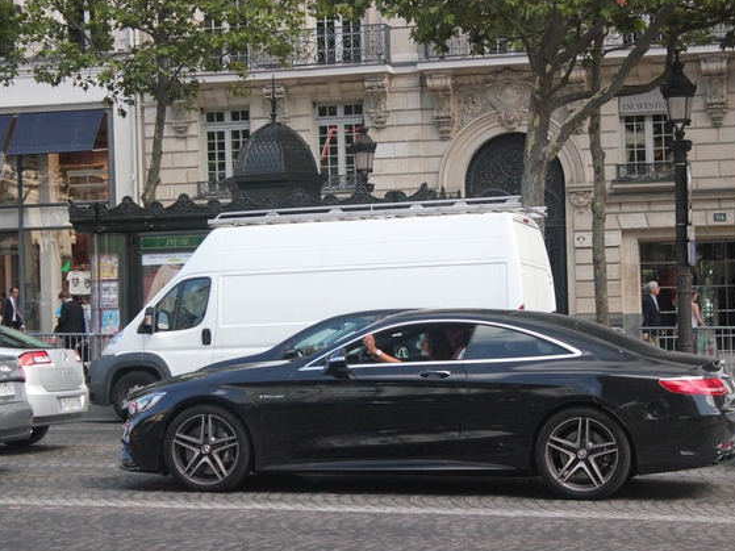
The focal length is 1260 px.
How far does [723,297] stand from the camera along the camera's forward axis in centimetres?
2812

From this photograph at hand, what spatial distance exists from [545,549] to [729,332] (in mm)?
12432

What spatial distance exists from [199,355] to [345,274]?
229 centimetres

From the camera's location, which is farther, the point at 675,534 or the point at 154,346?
the point at 154,346

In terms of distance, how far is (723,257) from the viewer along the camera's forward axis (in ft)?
92.2

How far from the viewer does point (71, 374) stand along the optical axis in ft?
46.2

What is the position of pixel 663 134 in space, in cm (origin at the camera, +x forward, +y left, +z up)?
(2844, -667, 317)

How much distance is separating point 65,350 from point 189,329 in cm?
205

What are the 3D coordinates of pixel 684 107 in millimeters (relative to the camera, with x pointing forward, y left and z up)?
(16529, -4152, 2205)

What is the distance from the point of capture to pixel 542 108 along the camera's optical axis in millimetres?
18458

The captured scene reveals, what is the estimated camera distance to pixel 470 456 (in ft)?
30.8

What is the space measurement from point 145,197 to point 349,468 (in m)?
15.8

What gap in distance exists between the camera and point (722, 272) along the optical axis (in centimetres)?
2810

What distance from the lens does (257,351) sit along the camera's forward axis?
15225 millimetres

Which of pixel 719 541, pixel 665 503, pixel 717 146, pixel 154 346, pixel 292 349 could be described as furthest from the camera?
pixel 717 146

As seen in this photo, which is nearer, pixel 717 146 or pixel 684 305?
pixel 684 305

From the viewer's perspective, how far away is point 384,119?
29235 millimetres

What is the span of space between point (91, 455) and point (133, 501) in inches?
138

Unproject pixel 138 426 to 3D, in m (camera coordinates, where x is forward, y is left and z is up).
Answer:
(10.06, 1.82, -1.20)

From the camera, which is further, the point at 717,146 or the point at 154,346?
the point at 717,146

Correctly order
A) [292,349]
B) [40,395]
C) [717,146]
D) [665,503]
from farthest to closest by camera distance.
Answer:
[717,146], [40,395], [292,349], [665,503]

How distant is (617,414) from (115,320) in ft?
39.5

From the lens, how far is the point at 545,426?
924 cm
